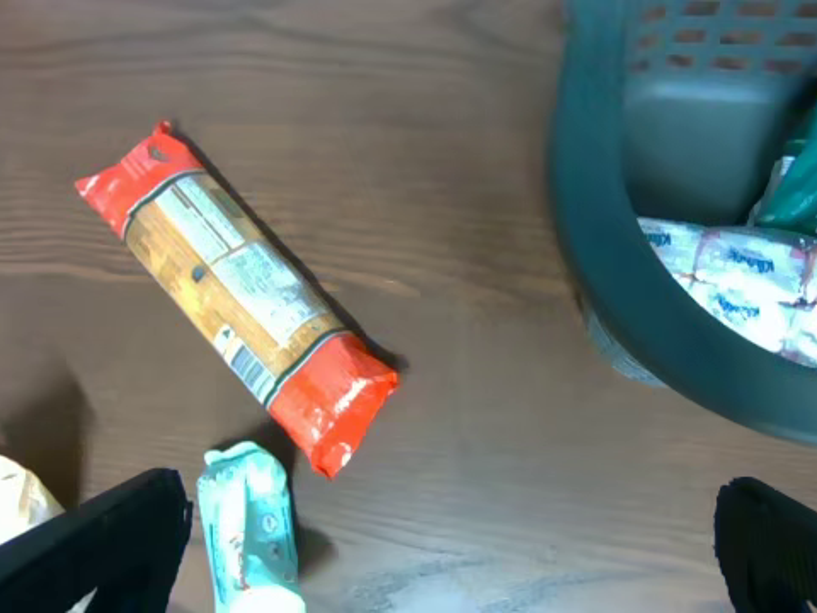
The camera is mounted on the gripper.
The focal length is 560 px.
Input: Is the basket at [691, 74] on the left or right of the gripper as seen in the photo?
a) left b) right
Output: b
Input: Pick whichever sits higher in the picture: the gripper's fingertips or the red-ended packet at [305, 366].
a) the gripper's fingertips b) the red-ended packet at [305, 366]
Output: b
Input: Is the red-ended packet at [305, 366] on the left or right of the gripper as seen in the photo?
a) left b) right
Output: a
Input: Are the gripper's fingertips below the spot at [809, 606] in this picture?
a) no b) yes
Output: a
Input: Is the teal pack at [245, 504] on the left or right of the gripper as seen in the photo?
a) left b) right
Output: a
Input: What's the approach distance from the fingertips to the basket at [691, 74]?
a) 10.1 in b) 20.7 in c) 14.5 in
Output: c
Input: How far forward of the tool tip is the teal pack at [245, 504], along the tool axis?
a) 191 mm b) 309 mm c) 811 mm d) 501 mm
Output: a
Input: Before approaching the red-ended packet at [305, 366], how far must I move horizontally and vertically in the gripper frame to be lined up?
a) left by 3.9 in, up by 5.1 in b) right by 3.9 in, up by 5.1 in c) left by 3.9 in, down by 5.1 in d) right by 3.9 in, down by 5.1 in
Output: c
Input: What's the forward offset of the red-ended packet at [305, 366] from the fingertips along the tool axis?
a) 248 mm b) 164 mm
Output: a
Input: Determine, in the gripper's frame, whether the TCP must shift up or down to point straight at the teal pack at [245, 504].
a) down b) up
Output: a
